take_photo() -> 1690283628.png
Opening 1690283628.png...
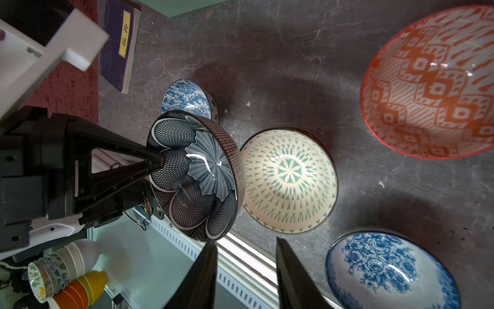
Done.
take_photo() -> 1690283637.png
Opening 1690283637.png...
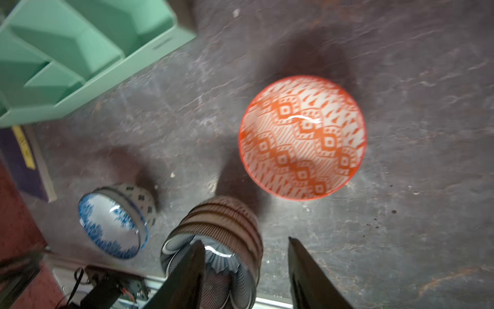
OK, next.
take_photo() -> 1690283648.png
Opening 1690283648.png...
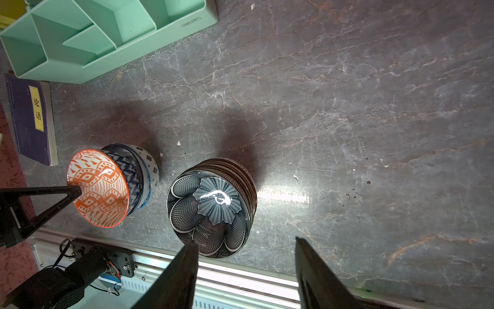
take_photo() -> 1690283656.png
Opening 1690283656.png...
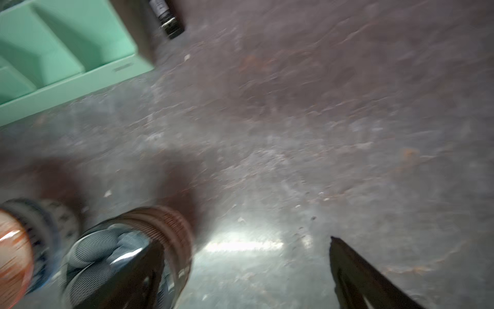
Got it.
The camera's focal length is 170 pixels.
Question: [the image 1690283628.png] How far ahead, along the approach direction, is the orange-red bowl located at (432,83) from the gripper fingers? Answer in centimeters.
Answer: 13.4cm.

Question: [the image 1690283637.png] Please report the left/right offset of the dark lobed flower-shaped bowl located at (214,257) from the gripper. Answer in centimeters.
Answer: Left: 4.2cm.

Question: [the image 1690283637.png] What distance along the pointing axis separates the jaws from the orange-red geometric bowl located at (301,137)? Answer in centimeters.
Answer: 13.5cm.

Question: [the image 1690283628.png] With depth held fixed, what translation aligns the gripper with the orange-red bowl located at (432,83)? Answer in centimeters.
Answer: Right: 20.0cm, up: 6.6cm.

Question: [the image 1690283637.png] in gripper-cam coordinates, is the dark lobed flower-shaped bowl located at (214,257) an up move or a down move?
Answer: Down.

